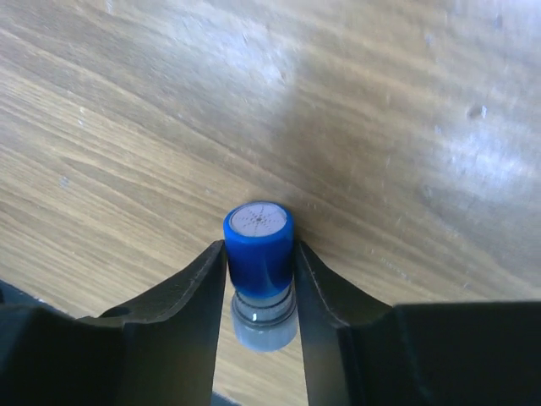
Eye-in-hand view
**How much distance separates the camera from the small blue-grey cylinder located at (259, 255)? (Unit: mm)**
126mm.

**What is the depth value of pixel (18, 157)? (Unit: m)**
0.178m.

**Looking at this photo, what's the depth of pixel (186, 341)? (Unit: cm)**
8.1cm or so.

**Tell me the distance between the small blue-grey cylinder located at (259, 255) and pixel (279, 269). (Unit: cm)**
The distance is about 1.2cm.

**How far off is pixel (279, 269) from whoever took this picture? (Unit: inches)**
About 5.2in.

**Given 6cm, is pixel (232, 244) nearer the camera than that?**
no

